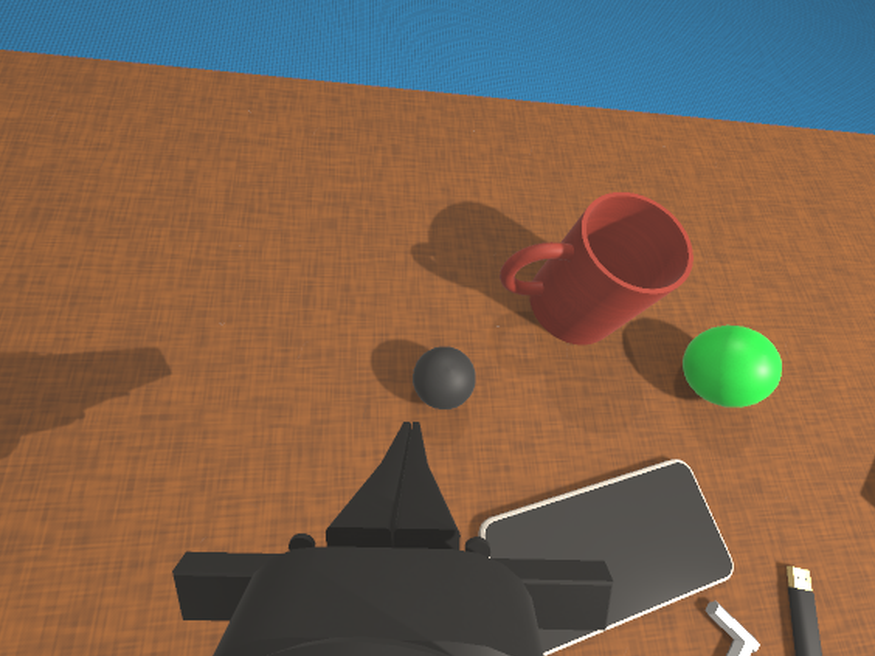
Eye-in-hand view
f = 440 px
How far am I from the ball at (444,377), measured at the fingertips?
11.3cm
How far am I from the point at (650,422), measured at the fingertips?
23.2cm
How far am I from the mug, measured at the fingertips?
16.8cm
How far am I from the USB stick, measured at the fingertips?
29.8cm
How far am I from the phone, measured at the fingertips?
19.8cm
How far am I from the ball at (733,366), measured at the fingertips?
24.0cm
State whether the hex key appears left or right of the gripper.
right
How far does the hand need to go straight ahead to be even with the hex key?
6.5cm
